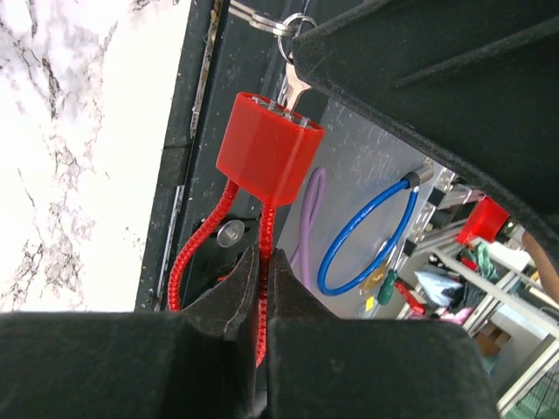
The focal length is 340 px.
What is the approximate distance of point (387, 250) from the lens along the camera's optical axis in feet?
1.95

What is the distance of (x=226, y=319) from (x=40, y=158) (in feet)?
0.58

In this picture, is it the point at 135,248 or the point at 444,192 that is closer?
the point at 135,248

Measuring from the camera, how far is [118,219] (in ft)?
0.80

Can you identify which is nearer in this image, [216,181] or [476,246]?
[216,181]

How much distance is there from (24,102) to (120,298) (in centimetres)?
16.9

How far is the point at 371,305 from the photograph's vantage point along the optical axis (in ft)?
2.45

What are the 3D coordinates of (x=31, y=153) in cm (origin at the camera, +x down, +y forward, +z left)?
(-3.3, 18.7, 13.8)

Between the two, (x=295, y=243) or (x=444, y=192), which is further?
(x=444, y=192)

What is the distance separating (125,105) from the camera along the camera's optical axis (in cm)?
20.6

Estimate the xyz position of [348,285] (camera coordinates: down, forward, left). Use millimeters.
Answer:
(123, 581, -112)

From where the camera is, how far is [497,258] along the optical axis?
1.87m

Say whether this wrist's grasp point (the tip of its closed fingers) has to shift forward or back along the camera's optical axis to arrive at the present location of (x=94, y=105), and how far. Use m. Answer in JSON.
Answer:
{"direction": "forward", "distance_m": 0.046}

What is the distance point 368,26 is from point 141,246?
23.4 cm

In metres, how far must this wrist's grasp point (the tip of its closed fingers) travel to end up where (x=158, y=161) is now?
0.13

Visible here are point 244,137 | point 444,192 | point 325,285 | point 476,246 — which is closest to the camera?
point 244,137

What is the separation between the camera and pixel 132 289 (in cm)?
28.6

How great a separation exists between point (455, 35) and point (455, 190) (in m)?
0.65

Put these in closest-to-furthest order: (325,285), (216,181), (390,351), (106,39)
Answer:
(390,351) → (106,39) → (216,181) → (325,285)

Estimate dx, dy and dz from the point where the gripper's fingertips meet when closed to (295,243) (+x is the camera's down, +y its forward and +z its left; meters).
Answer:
(0.017, 0.267, -0.023)

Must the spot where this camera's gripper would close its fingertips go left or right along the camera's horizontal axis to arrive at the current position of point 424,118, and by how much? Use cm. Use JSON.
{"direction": "right", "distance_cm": 4.3}

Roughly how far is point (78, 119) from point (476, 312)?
1.94 m

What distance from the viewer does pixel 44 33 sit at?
0.538 ft

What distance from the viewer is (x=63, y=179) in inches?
8.07

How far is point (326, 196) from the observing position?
0.41 metres

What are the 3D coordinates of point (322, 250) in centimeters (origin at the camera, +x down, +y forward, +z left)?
(5.1, 47.4, -5.6)

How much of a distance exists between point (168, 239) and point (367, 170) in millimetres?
260
